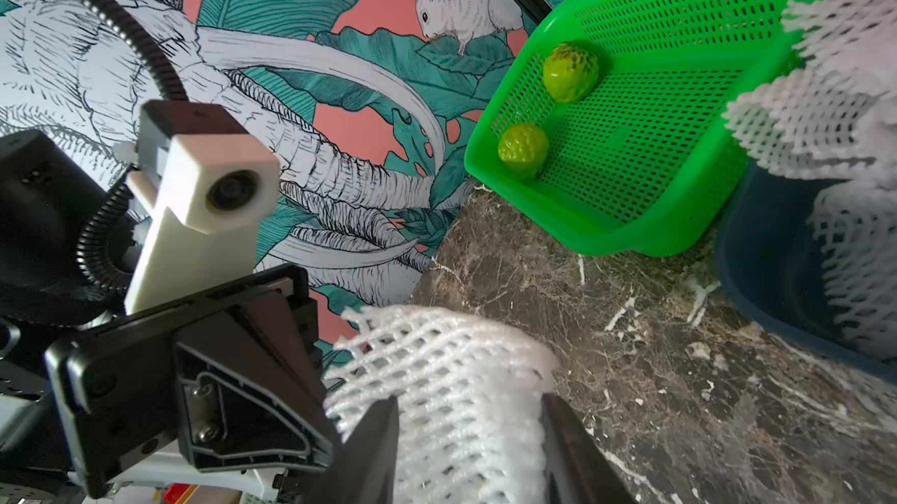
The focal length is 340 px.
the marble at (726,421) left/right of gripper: right
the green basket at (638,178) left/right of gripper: right
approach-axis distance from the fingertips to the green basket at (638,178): 27.9 centimeters
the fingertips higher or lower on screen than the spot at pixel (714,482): higher
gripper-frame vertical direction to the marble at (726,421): down
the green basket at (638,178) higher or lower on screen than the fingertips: higher
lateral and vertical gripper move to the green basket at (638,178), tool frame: right 18.3 centimeters, then down 4.0 centimeters
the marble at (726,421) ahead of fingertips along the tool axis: 8.4 centimeters
